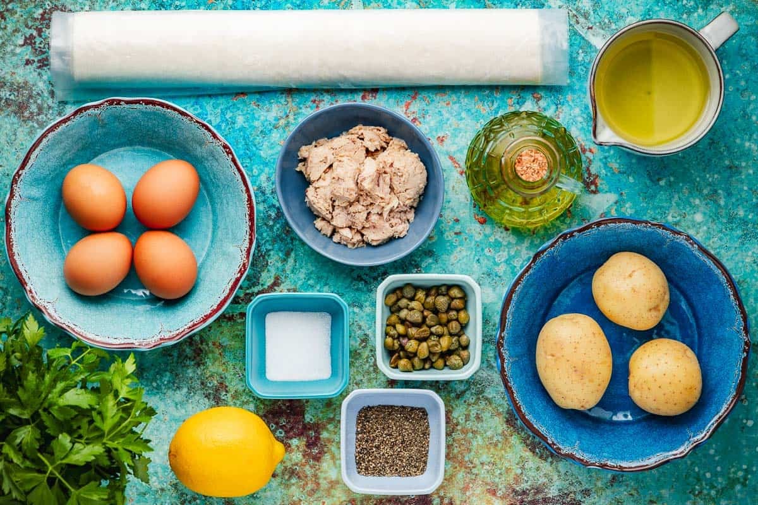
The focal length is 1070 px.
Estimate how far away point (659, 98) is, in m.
0.830
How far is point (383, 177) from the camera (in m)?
0.827
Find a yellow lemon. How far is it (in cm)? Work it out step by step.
Location: (224, 452)
Opposite edges: (168, 452), (283, 452)
Size in pixels = 283 − 168 = 115 px
True size ≈ 8.4 cm
Depth = focal length × true size ÷ size in pixels = 1070 × 8.4 ÷ 115 = 78.2 cm
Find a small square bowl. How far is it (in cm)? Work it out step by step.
Location: (260, 345)
Opposite edges: (273, 398), (319, 293)
Size in pixels = √((319 − 273)² + (398 − 293)²) = 115 px
True size ≈ 8.9 cm
Depth = focal length × true size ÷ size in pixels = 1070 × 8.9 ÷ 115 = 82.8 cm
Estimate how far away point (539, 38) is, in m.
0.848
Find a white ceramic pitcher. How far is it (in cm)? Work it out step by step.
Location: (710, 62)
Opposite edges: (618, 145), (728, 14)
Size in pixels = √((728 − 618)² + (145 − 14)²) = 171 px
True size ≈ 13.1 cm
Depth = focal length × true size ÷ size in pixels = 1070 × 13.1 ÷ 171 = 82.0 cm
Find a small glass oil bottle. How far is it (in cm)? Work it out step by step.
Location: (523, 169)
Opposite edges: (480, 129), (566, 208)
Size in pixels = √((566 − 480)² + (208 − 129)²) = 117 px
True size ≈ 9.1 cm
Depth = focal length × true size ÷ size in pixels = 1070 × 9.1 ÷ 117 = 83.2 cm
